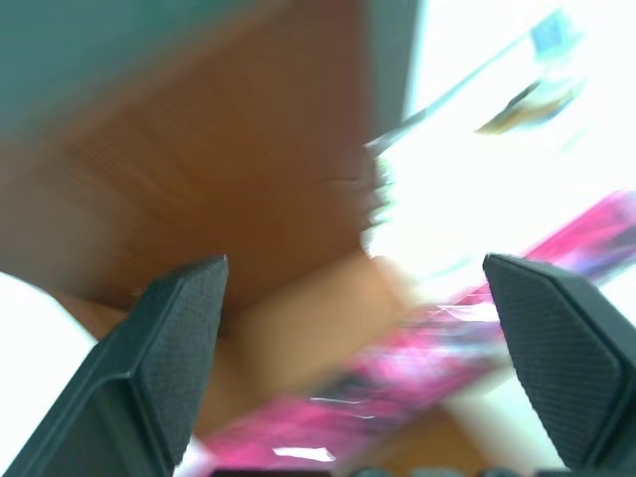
The distance between the lens and the spot at (572, 432) is 7.0 centimeters.
The distance between the lens and the spot at (607, 343) is 6.2 centimeters.
The distance between the lens and the spot at (603, 333) is 6.3 centimeters.
The distance between the lens and the spot at (590, 458) is 6.6 centimeters.
The distance between the lens and the spot at (599, 308) is 6.9 centimeters.
The distance between the lens and the spot at (109, 402) is 5.9 centimeters.
Relative to the camera, the spot at (567, 377) sits at a depth of 7.0 centimeters.
Taking depth into account, the spot at (607, 343) and the spot at (109, 402) are 7.8 centimeters apart.
